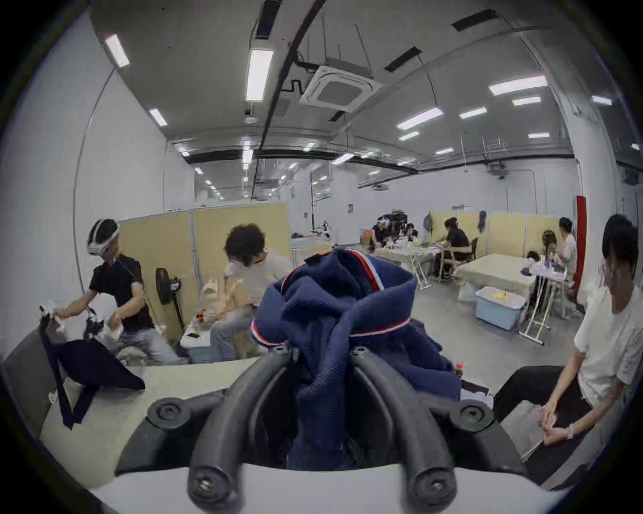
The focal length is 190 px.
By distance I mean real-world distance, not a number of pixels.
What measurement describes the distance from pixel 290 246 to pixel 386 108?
6.51m

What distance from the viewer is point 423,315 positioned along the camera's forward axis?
2106 millimetres

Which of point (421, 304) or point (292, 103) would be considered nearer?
point (421, 304)

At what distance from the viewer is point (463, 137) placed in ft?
17.60

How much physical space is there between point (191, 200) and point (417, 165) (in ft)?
33.98

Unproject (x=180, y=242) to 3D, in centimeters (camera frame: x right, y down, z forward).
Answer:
(-136.3, -15.0, 151.6)

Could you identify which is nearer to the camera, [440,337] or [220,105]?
[440,337]

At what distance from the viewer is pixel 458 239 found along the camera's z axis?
9.144 feet

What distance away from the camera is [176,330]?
57.89 inches

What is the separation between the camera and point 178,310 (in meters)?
1.49

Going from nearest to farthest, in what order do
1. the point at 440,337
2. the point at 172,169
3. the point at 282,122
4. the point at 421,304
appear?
the point at 440,337
the point at 421,304
the point at 172,169
the point at 282,122

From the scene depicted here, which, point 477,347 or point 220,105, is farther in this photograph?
point 220,105

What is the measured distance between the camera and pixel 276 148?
5970 mm

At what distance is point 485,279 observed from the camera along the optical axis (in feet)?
6.29

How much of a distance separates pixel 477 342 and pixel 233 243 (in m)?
2.33

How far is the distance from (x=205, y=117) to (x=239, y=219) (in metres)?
6.22

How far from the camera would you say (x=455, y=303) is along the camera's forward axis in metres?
2.25

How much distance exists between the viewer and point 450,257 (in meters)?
2.94

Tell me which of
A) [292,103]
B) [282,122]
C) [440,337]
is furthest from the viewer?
[282,122]

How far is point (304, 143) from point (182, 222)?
20.813 ft

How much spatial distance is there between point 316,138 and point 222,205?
5896 mm

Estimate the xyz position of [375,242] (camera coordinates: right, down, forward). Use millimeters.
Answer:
(1337, -392, 4586)

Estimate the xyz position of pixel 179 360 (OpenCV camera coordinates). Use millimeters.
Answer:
(-839, 606, 806)
